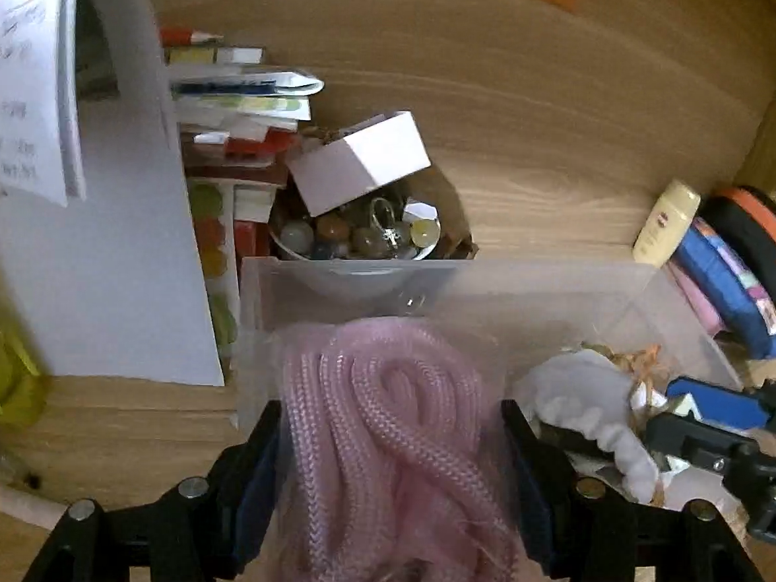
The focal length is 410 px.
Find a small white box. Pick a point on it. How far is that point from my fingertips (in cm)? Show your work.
Where the fingertips would meet: at (391, 415), depth ≈ 13.1 cm
Small white box: at (383, 152), depth ≈ 20.4 cm
Ahead = object depth − fingertip depth = 20.4 − 13.1 = 7.3 cm
Right of the fingertips ≈ -0.4 cm
Down from the fingertips ≈ -11.8 cm
Distance = √(ahead² + right² + down²) = √(7.3² + (-0.4)² + (-11.8)²) = 13.9 cm
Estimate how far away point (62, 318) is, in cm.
15.8
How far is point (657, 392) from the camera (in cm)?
16.9
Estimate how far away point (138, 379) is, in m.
0.20
